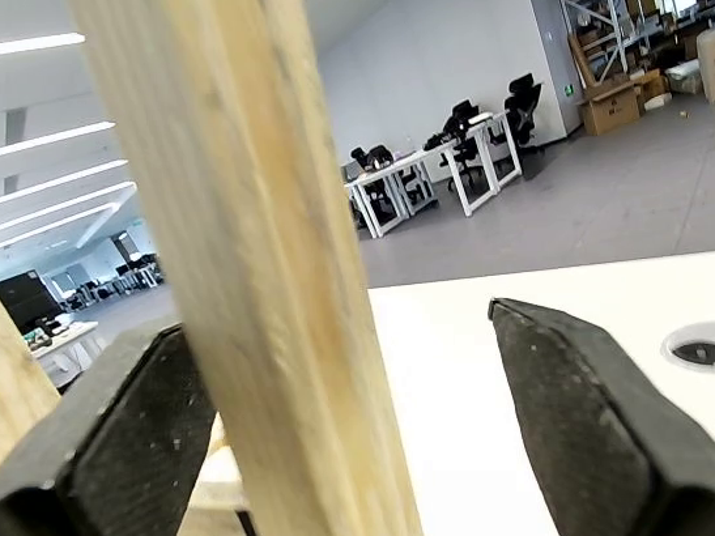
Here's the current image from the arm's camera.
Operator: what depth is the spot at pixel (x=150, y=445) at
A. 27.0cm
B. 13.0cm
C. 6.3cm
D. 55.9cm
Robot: C
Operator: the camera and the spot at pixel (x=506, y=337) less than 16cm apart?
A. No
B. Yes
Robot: B
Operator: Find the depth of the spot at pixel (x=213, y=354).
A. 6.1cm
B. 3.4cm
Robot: A
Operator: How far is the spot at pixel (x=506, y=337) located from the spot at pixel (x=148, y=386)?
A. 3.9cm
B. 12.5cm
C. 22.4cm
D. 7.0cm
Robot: D
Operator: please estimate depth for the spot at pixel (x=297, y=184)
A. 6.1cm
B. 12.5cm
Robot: A
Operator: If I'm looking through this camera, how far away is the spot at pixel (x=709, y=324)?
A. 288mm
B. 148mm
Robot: A
